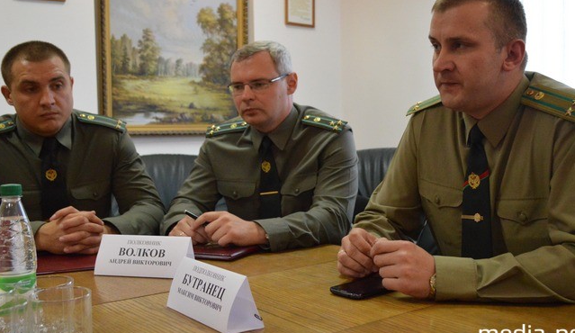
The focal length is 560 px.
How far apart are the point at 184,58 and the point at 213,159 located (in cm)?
166

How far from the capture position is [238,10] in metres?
4.18

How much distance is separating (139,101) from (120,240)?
2.32m

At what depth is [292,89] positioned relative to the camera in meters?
2.57

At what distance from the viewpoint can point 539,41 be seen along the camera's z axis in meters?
3.33

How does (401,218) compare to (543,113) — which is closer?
(543,113)

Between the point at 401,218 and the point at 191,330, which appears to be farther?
the point at 401,218

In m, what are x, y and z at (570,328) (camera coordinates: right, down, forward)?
(0.53, 0.30, 1.06)

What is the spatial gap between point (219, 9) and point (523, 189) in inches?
120

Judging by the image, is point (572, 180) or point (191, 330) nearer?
point (191, 330)

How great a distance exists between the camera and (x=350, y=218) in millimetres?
2370

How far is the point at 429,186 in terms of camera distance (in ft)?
5.82

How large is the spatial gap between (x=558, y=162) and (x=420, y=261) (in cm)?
51

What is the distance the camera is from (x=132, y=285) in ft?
4.83

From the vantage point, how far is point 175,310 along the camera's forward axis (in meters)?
1.24

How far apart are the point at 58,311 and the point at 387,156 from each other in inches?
118

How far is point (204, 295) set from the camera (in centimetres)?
116

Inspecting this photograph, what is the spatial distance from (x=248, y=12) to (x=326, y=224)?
2.60 meters

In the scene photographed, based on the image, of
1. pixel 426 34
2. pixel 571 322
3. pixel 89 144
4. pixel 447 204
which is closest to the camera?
pixel 571 322

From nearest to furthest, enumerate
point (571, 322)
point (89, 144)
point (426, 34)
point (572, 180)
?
point (571, 322), point (572, 180), point (89, 144), point (426, 34)

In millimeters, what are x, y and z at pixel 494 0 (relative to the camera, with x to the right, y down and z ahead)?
(581, -466, 1565)

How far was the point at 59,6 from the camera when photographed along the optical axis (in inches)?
133

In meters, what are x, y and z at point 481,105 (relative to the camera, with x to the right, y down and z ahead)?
(0.56, -0.17, 1.61)
